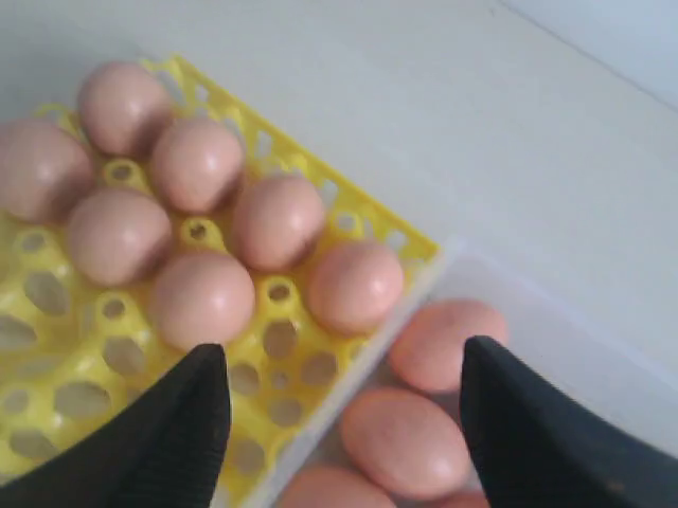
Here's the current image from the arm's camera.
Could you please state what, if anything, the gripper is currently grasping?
The gripper does not appear to be grasping anything, as its two fingers are spread apart.
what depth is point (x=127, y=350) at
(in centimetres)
23 centimeters.
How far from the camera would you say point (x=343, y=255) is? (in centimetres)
21 centimeters.
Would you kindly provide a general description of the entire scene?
Several pinkish-brown eggs rest in a yellow tray with many holes, while more eggs lie to the right of a pale divider. A plain, pale surface fills the upper right of the view. Two dark, blurred gripper fingers are visible at the bottom edge.
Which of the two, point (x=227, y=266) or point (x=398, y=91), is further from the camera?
Point (x=398, y=91).
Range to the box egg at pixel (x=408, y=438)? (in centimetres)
22 centimeters.
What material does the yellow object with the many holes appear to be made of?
It appears to be made of plastic.
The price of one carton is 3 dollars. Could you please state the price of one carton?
The price of one carton is 3 dollars.
